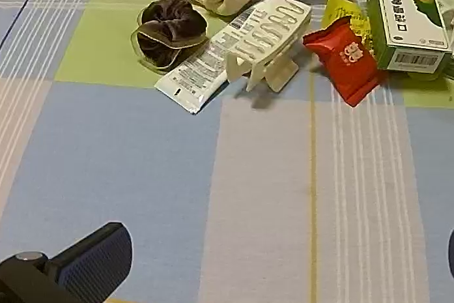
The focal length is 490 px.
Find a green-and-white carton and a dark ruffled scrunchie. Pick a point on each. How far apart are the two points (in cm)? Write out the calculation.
Green-and-white carton: pixel (405, 13), depth ≈ 38.4 cm
Dark ruffled scrunchie: pixel (167, 29), depth ≈ 37.1 cm
Gap in the image plane ≈ 19.1 cm
Depth gap = 38.4 − 37.1 = 1.3 cm
Distance = √(gap in the image plane² + depth gap²) = √(19.1² + 1.3²) = 19.1 cm
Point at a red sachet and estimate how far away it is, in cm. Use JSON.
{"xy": [348, 62], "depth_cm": 37.9}
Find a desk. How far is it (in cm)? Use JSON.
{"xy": [304, 205], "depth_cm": 32.6}
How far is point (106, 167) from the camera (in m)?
0.33
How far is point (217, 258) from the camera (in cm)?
29.6
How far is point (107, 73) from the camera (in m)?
0.39
